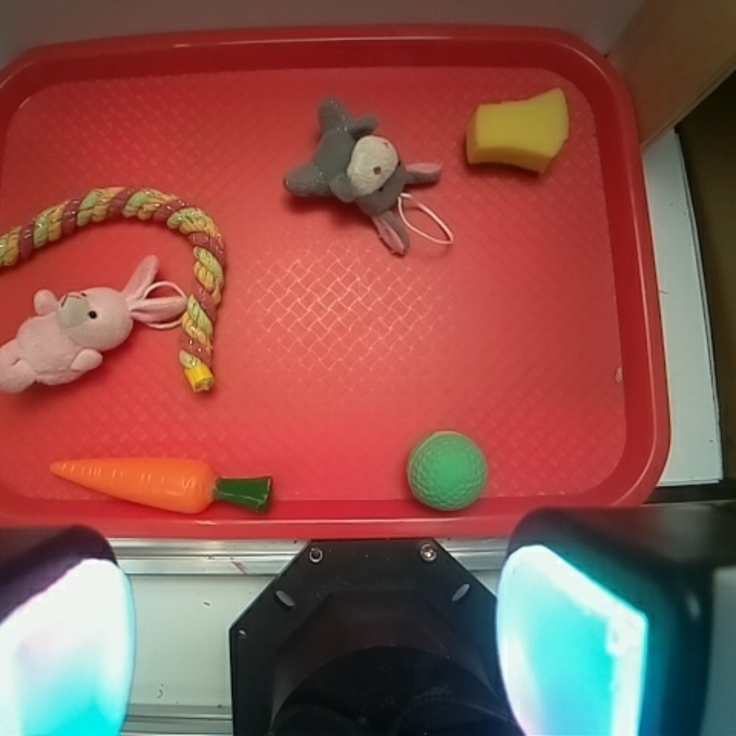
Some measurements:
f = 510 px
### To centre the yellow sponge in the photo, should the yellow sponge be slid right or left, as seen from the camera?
Left.

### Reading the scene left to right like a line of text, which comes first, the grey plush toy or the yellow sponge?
The grey plush toy.

